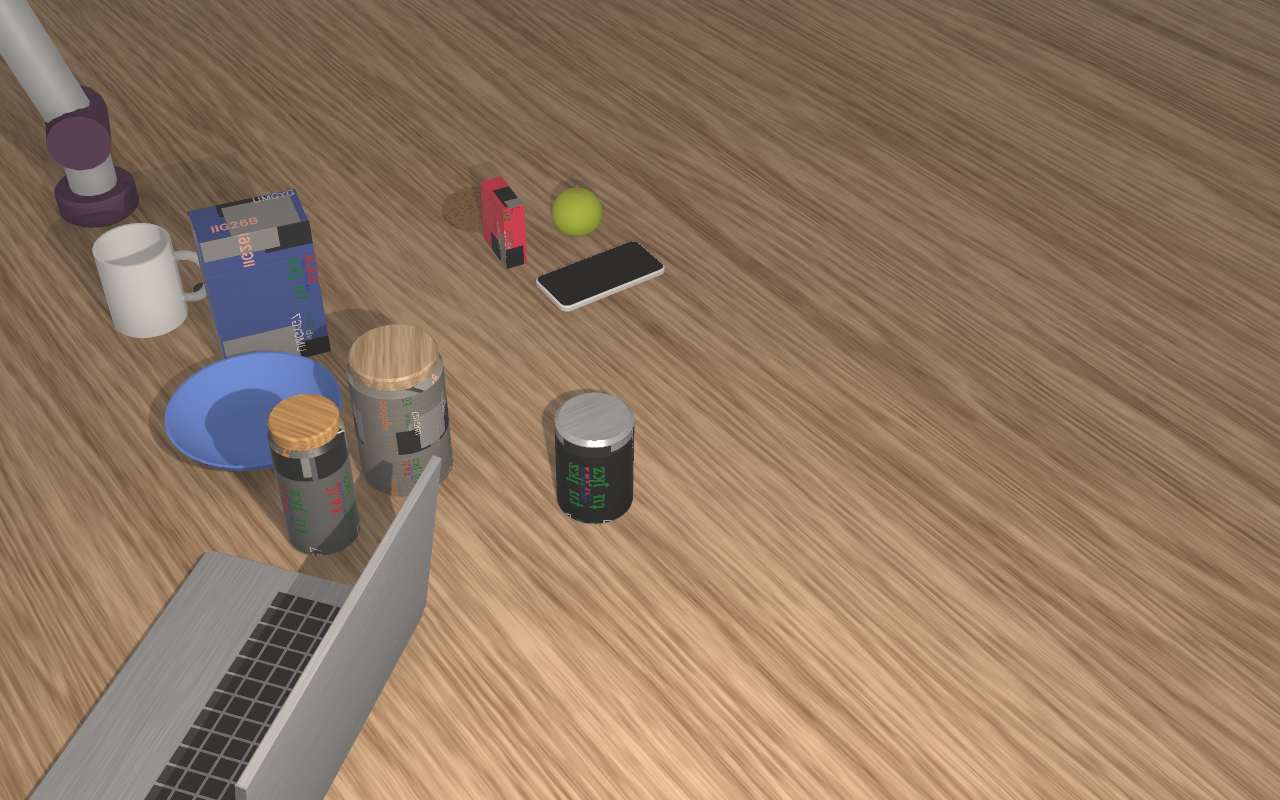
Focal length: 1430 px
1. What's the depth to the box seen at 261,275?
1.45m
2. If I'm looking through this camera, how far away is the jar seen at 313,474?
1.25m
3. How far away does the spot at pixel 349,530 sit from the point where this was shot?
1.32m
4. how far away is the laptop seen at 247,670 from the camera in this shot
1.21m
